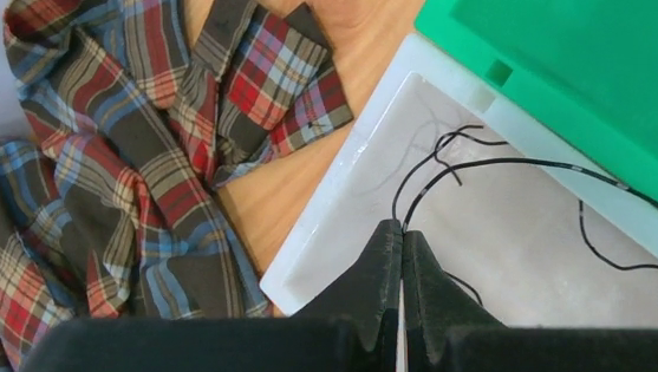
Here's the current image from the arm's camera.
**Question:** For my depth test, please say which of point 165,279 and point 457,20 is the farther object.
**Answer:** point 165,279

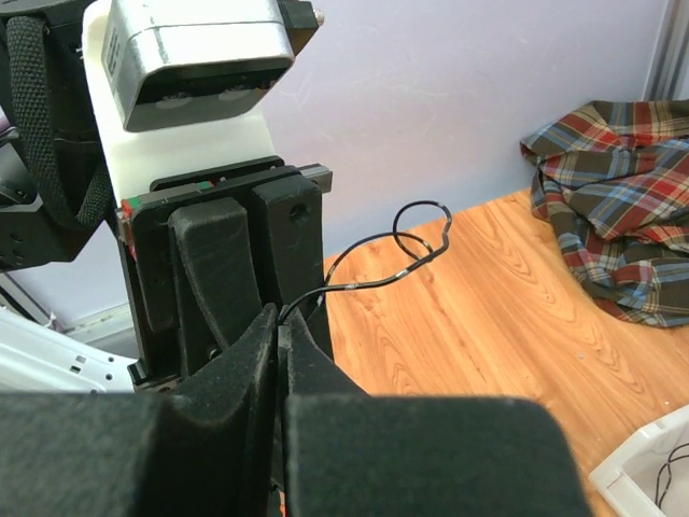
**Question:** For my depth test, please say which of point 245,372 and point 651,220 is the farther object.
**Answer:** point 651,220

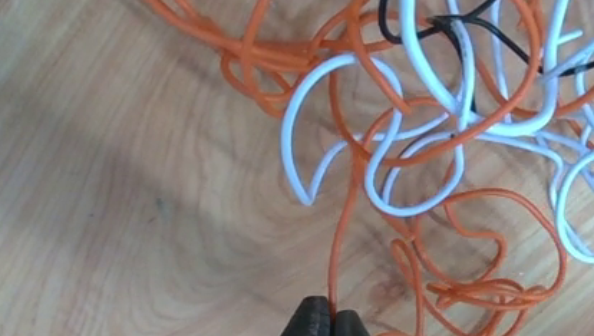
**Question:** For my depth test, please say which of point 147,316 and point 548,76 is the farther object.
**Answer:** point 147,316

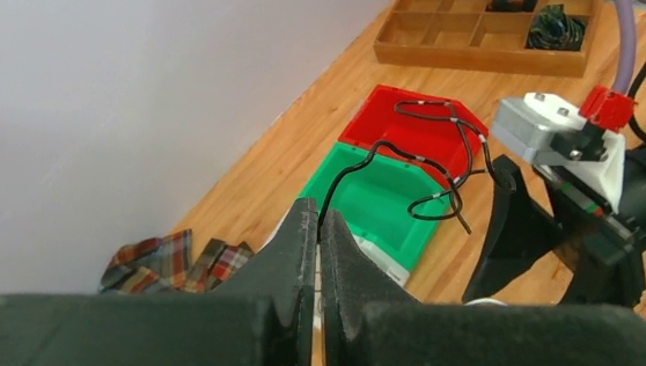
**Question:** For my depth test, please say which of point 288,254 and point 60,38 is the farther object.
**Answer:** point 60,38

